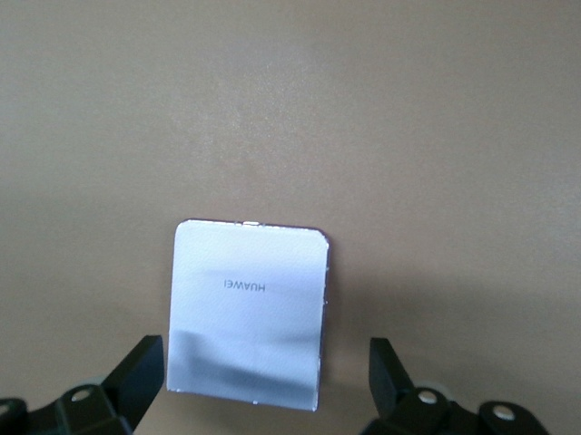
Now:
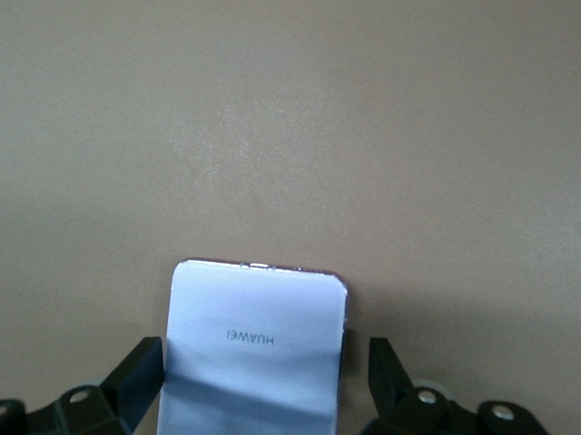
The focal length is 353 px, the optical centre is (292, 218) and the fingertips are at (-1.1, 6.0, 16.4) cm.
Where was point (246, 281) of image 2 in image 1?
[239, 237]
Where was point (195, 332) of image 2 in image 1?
[196, 282]
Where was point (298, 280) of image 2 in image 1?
[285, 235]
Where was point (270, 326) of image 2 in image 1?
[262, 275]
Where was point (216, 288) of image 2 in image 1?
[213, 244]
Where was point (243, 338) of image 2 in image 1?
[238, 286]
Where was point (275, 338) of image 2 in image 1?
[266, 285]
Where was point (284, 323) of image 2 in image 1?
[274, 272]
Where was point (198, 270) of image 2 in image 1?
[197, 228]
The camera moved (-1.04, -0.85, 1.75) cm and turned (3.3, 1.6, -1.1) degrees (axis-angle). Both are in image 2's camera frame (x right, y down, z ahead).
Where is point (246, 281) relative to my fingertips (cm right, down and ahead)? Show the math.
Match in image 1: (239, 237)
Lens distortion: small
Without the rotation = (239, 237) rotated by (-3.3, -1.6, 1.1) degrees = (228, 256)
Disparity in y = 256 - 281 = -25 px
Pixels from centre = 256 - 218 = 38 px
Depth = (focal length × move down - pixels from centre × move ahead) / disparity = (353 × (-0.85) - 38 × 1.75) / (-25) = (-300.05 - 66.5) / (-25) = -366.55 / (-25) = 14.7 cm
Right of the camera = (x - centre x) × depth / focal length = (246 - 292) × 14.7 / 353 = -1.9 cm
Down from the camera = (y - centre y) × depth / focal length = (281 - 218) × 14.7 / 353 = 2.6 cm
Offset = (right, down, depth) - fingertips = (-1.9, 2.6, 14.7) - (-1.1, 6.0, 16.4) = (-0.8, -3.4, -1.7) cm
Between the fingers? no
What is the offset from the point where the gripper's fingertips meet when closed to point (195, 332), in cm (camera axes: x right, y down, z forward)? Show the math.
Match in image 1: (196, 282)
Lens distortion: small
Without the rotation = (196, 282) rotated by (-3.3, -1.6, 1.1) degrees = (183, 302)
Disparity in y = 302 - 332 = -30 px
Pixels from centre = 302 - 218 = 84 px
Depth = (focal length × move down - pixels from centre × move ahead) / disparity = (353 × (-0.85) - 84 × 1.75) / (-30) = (-300.05 - 147) / (-30) = -447.05 / (-30) = 14.9 cm
Right of the camera = (x - centre x) × depth / focal length = (195 - 292) × 14.9 / 353 = -4.1 cm
Down from the camera = (y - centre y) × depth / focal length = (332 - 218) × 14.9 / 353 = 4.8 cm
Offset = (right, down, depth) - fingertips = (-4.1, 4.8, 14.9) - (-1.1, 6.0, 16.4) = (-3.0, -1.2, -1.5) cm
Between the fingers? maybe
